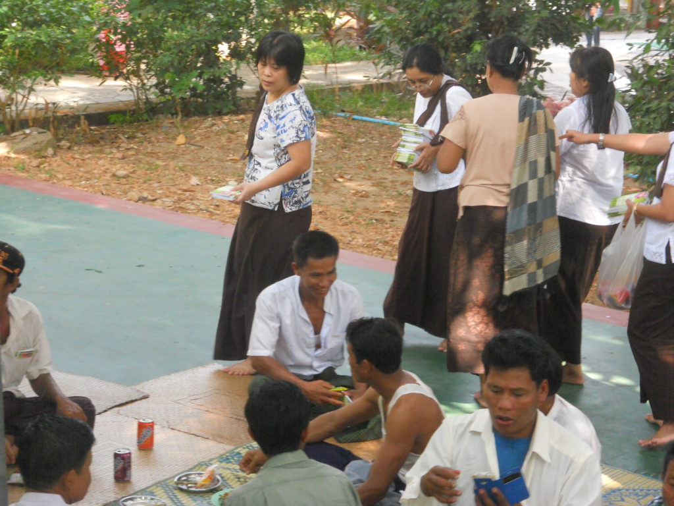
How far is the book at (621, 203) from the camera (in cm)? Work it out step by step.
Endpoints: (607, 210), (649, 196)
True span ≈ 17.4 cm
Apparent span = √((649 − 607)² + (210 − 196)²) = 44 px
Focal length ≈ 1500 px
Distance = focal length × true span / apparent span = 1500 × 17.4 / 44 = 593.2 cm
